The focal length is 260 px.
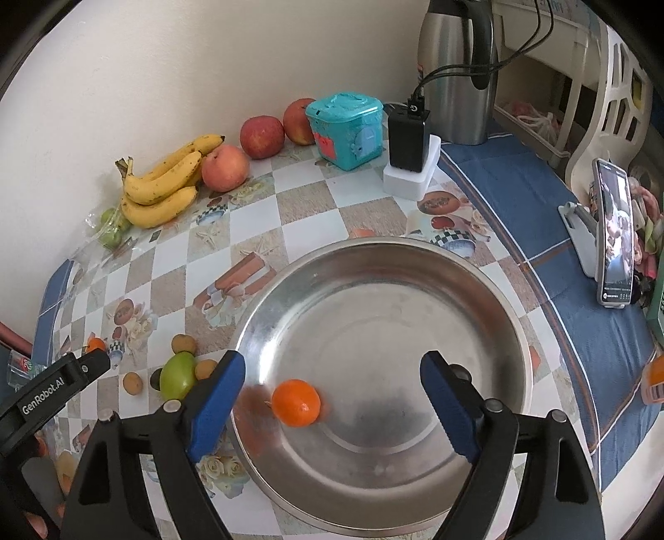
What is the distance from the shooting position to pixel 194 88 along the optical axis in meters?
0.292

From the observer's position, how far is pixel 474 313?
0.615 feet

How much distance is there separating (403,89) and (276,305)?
480 mm

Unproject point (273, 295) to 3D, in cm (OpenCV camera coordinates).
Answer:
(-4.8, 0.8, 20.9)

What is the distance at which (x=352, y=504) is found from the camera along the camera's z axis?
0.444 feet

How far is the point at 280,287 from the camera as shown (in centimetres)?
21.1

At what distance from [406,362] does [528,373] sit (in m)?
0.101

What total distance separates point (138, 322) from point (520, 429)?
378 millimetres

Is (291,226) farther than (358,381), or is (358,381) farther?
(291,226)

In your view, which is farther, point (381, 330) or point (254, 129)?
point (254, 129)

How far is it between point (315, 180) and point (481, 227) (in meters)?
0.213

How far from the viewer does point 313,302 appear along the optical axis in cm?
22.6

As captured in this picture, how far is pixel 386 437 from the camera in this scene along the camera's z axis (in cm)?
16.8

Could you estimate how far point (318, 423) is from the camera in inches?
7.14

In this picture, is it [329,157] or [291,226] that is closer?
[291,226]

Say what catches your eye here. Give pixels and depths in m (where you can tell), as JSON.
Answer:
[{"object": "steel bowl", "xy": [490, 291], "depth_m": 0.172}, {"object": "charger", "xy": [409, 139], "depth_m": 0.216}, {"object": "thermos", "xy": [457, 71]}, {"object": "stand", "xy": [579, 241]}, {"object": "teal box", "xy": [345, 129], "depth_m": 0.256}]

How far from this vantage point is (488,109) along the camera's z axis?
10.37 inches

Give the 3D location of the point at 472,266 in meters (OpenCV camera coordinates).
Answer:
(0.115, -0.015, 0.184)
